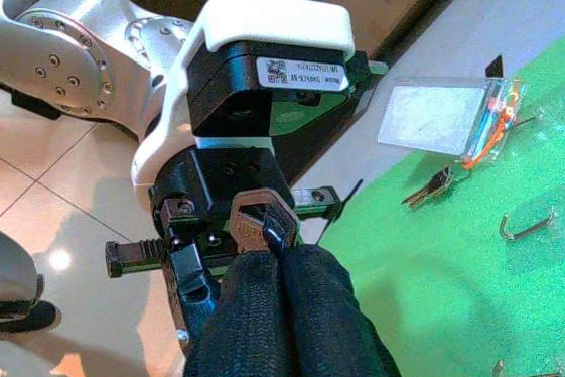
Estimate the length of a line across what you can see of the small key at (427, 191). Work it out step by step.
Real span ~ 4.9 cm
Edges: (409, 207), (452, 172)
Apparent span = sqrt((452 - 409)**2 + (207 - 172)**2) = 55 px
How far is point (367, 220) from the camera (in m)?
0.438
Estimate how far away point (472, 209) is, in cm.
28.8
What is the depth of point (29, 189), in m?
0.893
